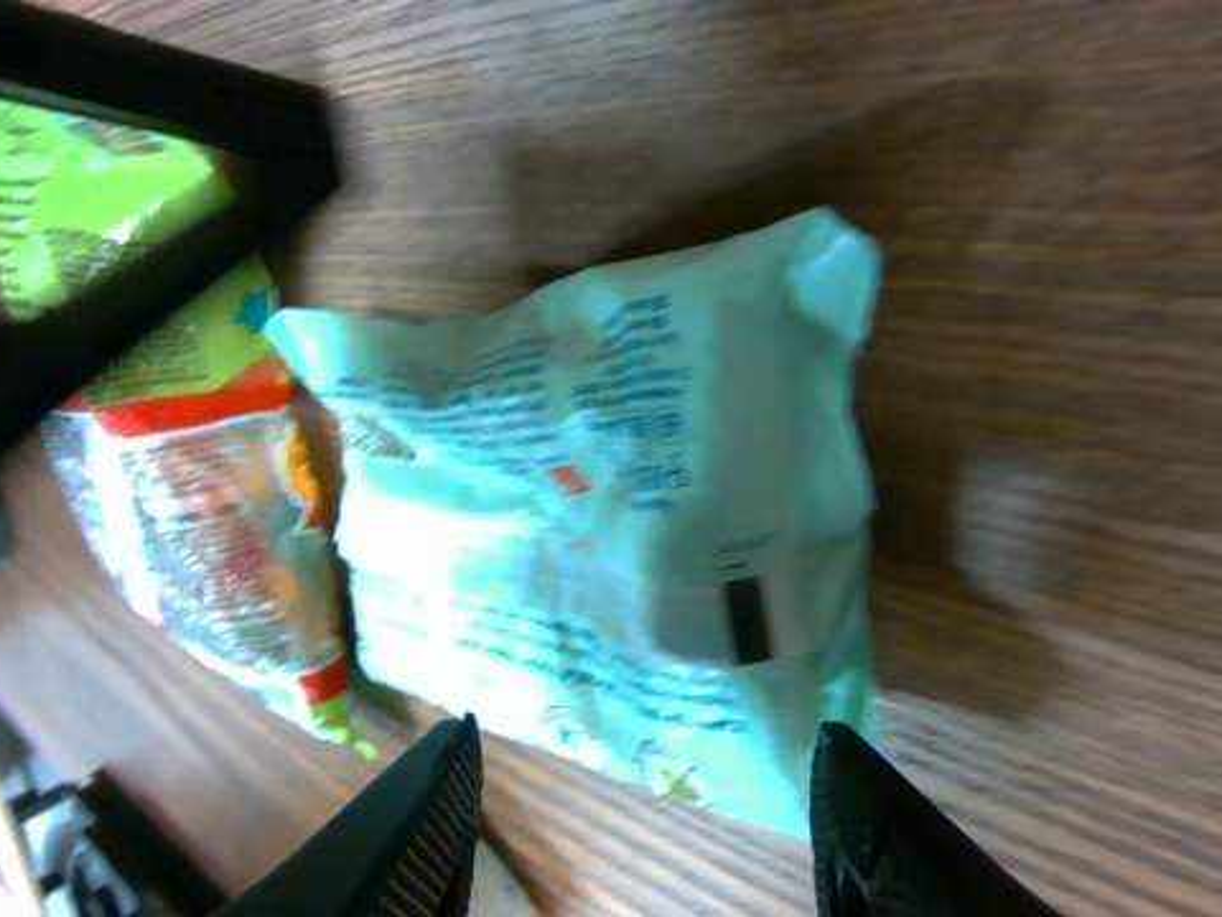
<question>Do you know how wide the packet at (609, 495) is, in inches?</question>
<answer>2.8 in</answer>
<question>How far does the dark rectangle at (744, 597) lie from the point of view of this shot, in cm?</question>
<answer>9.7 cm</answer>
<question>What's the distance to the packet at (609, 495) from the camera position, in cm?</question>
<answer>10.5 cm</answer>
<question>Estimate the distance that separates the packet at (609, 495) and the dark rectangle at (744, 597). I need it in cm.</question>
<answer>2.1 cm</answer>
